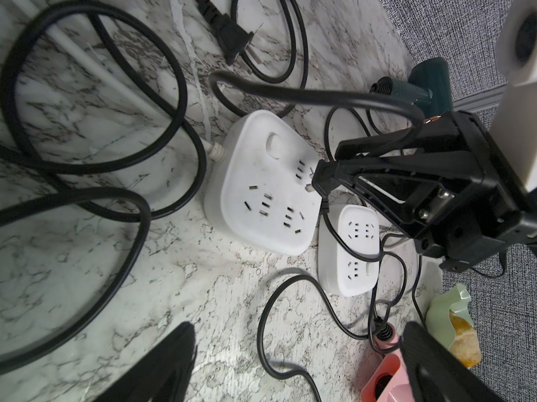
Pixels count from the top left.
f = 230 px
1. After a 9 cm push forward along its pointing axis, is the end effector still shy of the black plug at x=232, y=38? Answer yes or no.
yes
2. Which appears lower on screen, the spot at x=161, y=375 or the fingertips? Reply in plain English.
In the image, the spot at x=161, y=375 appears lower than the fingertips.
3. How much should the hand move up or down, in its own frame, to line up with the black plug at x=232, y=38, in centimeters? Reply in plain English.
You'd move 11.7 cm up.
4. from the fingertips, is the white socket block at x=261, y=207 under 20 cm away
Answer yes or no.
yes
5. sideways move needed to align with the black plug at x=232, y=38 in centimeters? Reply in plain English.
Probably 4.6 cm left.
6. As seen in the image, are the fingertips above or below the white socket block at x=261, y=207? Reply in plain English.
In the image, the fingertips are below the white socket block at x=261, y=207.
